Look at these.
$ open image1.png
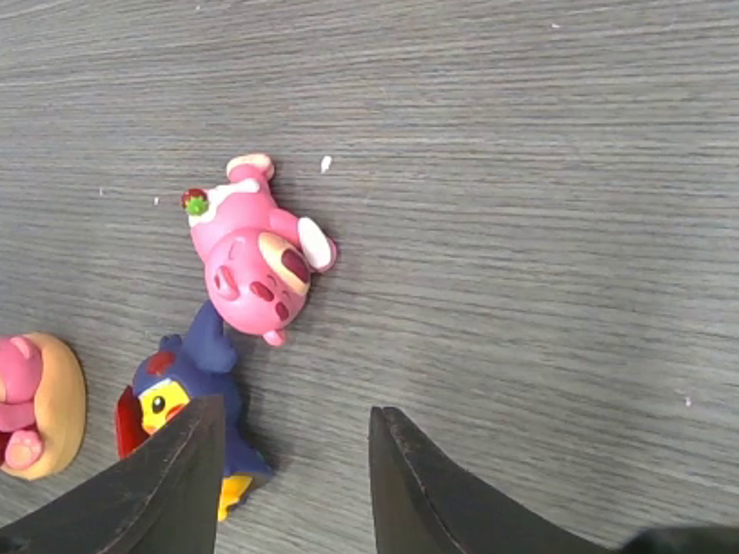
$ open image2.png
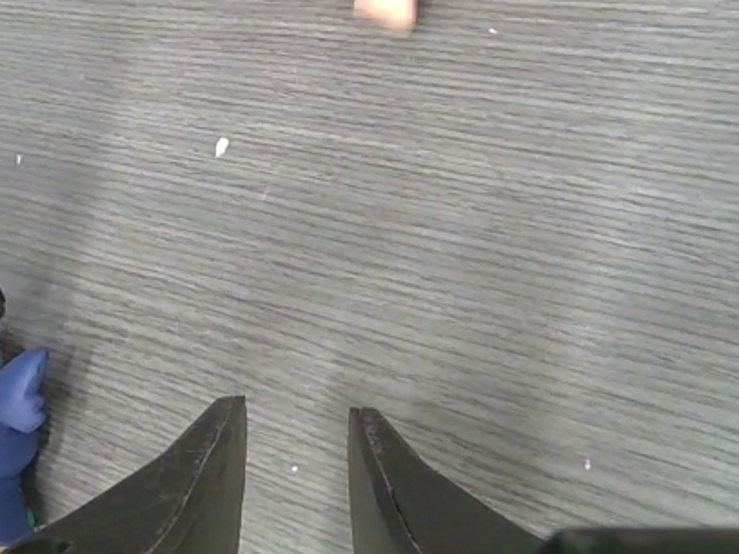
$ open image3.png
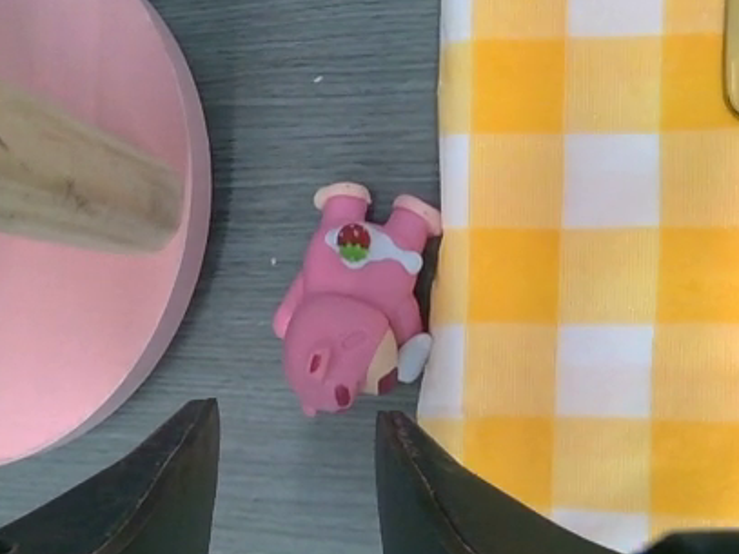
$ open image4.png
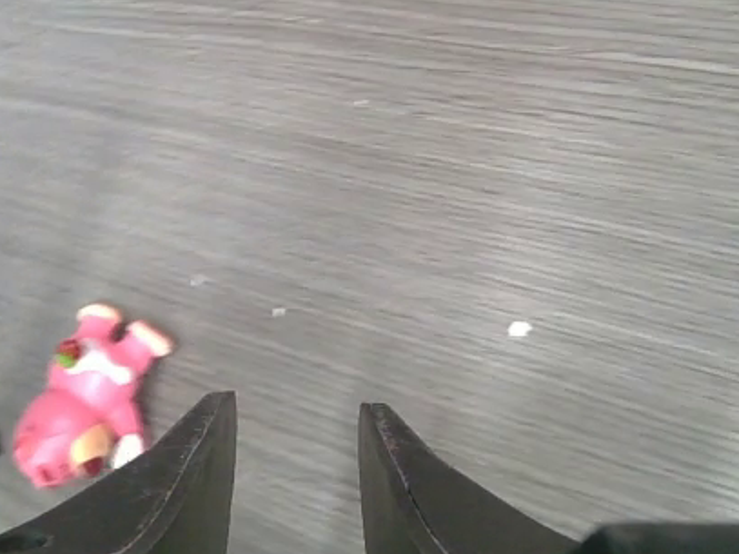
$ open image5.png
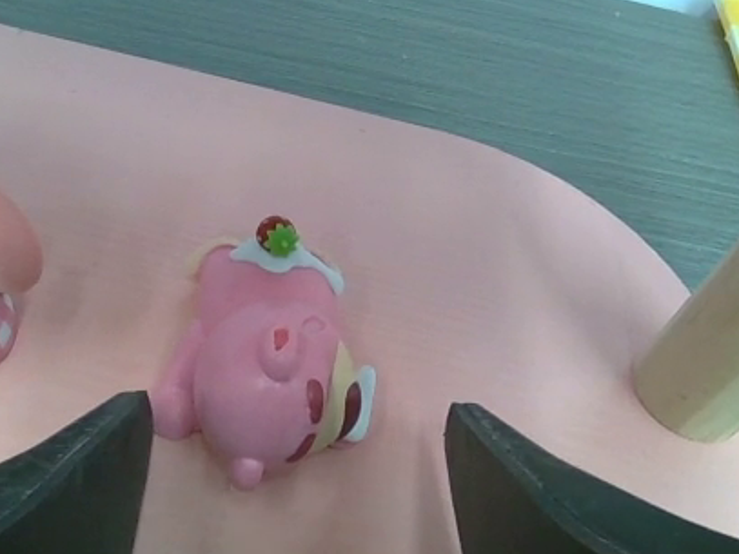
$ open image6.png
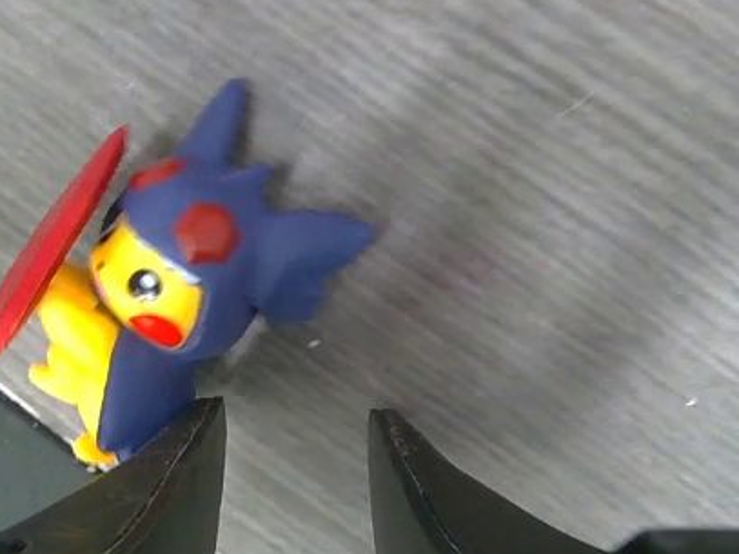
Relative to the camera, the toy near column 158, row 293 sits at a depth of 11.5 cm.
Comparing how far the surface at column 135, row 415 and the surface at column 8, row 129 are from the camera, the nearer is the surface at column 135, row 415.
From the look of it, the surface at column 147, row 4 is 14.6 cm from the camera.
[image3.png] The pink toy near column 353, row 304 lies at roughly 19.0 cm from the camera.
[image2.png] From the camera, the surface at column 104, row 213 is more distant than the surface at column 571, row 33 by 3.9 cm.
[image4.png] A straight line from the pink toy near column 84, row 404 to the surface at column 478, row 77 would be 17.0 cm long.
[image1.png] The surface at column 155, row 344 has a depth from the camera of 27.3 cm.
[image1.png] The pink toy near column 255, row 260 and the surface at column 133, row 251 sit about 9.3 cm from each other.
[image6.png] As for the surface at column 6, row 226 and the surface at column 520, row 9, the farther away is the surface at column 6, row 226.
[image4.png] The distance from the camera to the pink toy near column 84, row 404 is 22.7 cm.
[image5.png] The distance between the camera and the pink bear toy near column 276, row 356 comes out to 13.2 cm.
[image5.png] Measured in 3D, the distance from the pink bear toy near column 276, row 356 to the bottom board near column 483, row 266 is 9.5 cm.
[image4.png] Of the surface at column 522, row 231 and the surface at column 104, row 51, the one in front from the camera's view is the surface at column 522, row 231.
